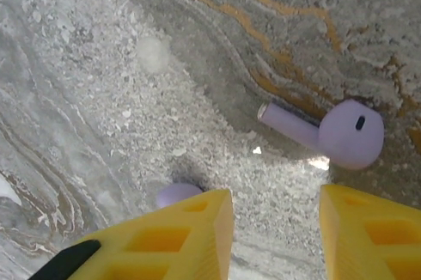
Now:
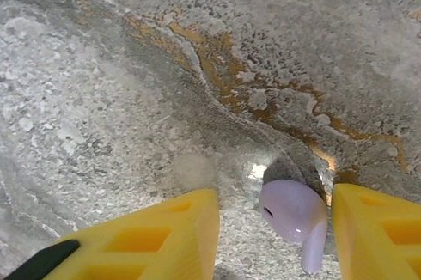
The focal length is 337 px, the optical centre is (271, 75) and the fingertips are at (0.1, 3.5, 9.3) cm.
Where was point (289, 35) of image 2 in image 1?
out of view
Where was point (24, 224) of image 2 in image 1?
[46, 107]
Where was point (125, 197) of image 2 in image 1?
[107, 83]
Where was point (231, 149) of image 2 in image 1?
[178, 31]
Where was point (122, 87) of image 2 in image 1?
out of view
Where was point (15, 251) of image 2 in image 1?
[44, 132]
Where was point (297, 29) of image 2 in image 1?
out of view
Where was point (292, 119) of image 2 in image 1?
out of view
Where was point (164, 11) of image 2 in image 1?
out of view
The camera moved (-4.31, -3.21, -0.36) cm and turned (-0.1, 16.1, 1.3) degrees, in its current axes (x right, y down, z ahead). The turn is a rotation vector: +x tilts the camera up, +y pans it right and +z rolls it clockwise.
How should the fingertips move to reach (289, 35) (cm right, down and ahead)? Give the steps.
Same point in image 1: out of view, so can't triangulate
Estimated depth ≈ 7.9 cm
Right of the camera = (x - centre x) × depth / focal length = (289 - 271) × 7.9 / 337 = 0.4 cm
Down from the camera = (y - centre y) × depth / focal length = (35 - 75) × 7.9 / 337 = -0.9 cm
Offset = (right, down, depth) - fingertips = (0.4, -0.9, 7.9) - (0.1, 3.5, 9.3) = (0.3, -4.4, -1.4) cm
Between the fingers? no
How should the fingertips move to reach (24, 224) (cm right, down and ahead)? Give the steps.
Same point in image 1: (46, 107)
Lens distortion: small
Corrected for the turn = (46, 107) rotated by (0.1, -16.1, -1.3) degrees = (-127, 123)
Disparity in x = -127 - 24 = -151 px
Pixels from centre = -127 - 271 = -398 px
Depth = (focal length × move right - pixels from centre × move ahead) / disparity = (337 × (-4.31) - (-398) × (-0.36)) / (-151) = (-1452.47 - 143.28) / (-151) = -1595.75 / (-151) = 10.6 cm
Right of the camera = (x - centre x) × depth / focal length = (24 - 271) × 10.6 / 337 = -7.8 cm
Down from the camera = (y - centre y) × depth / focal length = (224 - 75) × 10.6 / 337 = 4.7 cm
Offset = (right, down, depth) - fingertips = (-7.8, 4.7, 10.6) - (0.1, 3.5, 9.3) = (-7.9, 1.2, 1.3) cm
Between the fingers? no
